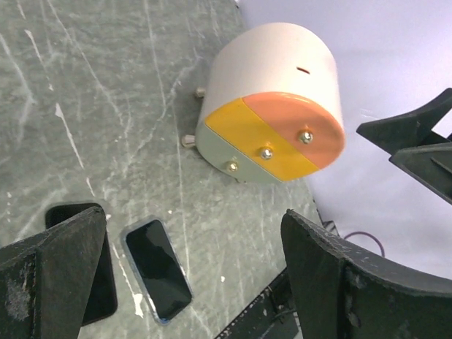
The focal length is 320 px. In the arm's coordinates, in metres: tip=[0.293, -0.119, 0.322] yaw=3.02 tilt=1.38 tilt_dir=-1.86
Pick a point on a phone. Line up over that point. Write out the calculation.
Phone: pixel (163, 281)
Where the gripper would land: (21, 274)
Offset right in the image ≈ 0.194 m
Offset up in the image ≈ 0.010 m, ignoring height (the point only appears below the landing spot because of the viewpoint)
Image right, in the arm's axes = (cos(yaw), sin(yaw)) = (cos(3.02), sin(3.02)) = (-0.993, 0.121)
Image up, in the arm's axes = (-sin(yaw), cos(yaw)) = (-0.121, -0.993)
Move = offset right · image right + offset up · image up = 0.194 · (-0.993, 0.121) + 0.010 · (-0.121, -0.993) = (-0.194, 0.014) m
New position = tip + move = (0.293, -0.119) + (-0.194, 0.014) = (0.099, -0.105) m
Distance to move = √((-0.194)² + 0.014²) = 0.195 m
Lined up to begin with (within 0.02 m)? 0.195 ≥ 0.02, so no
